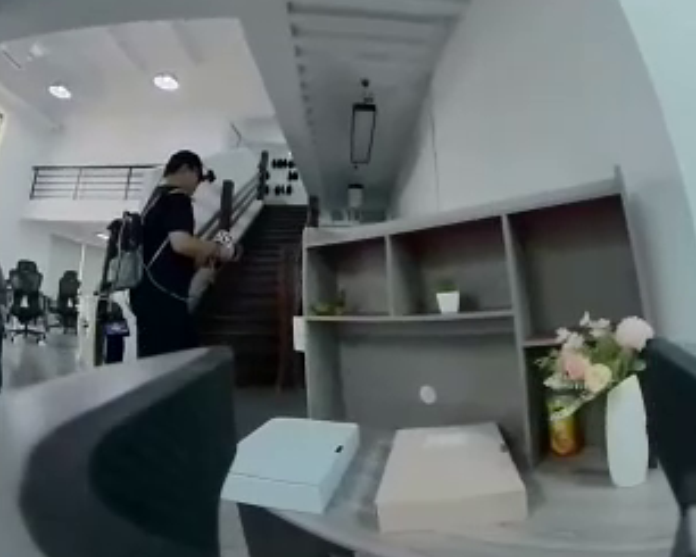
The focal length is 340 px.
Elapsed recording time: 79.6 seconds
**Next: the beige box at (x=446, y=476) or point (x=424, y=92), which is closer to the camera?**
The beige box at (x=446, y=476).

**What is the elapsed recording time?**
79.6 seconds

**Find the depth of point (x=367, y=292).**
About 42.6 inches.

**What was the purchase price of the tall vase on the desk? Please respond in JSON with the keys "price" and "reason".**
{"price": null, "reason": "The price cannot be determined from the photo."}

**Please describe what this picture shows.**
The picture shows a desk with a grey shelving unit, two flat boxes and a vase of flowers, while a person in dark clothing and a cap stands near a staircase in the background.

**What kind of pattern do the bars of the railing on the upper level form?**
Parallel horizontal lines

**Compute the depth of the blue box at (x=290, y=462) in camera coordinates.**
About 28.4 inches.

